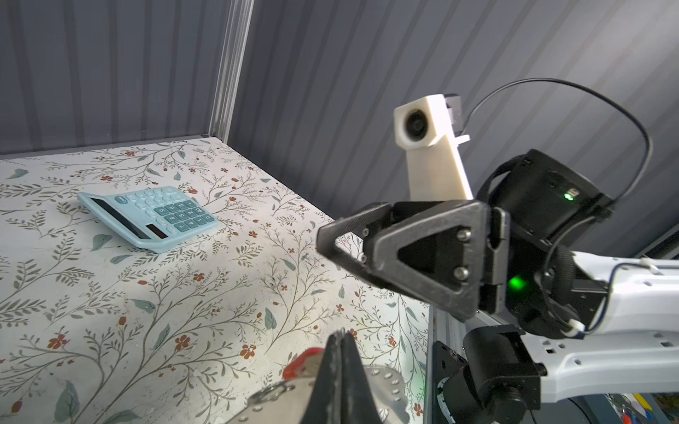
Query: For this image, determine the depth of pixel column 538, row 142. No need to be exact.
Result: 471 millimeters
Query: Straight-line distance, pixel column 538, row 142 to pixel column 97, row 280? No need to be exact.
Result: 740 millimeters
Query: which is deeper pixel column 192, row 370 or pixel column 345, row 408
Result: Pixel column 192, row 370
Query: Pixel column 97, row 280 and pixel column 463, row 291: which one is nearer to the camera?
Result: Pixel column 463, row 291
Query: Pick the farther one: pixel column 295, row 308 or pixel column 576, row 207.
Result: Pixel column 295, row 308
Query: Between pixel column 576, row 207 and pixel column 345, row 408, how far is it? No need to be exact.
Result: 218 millimeters
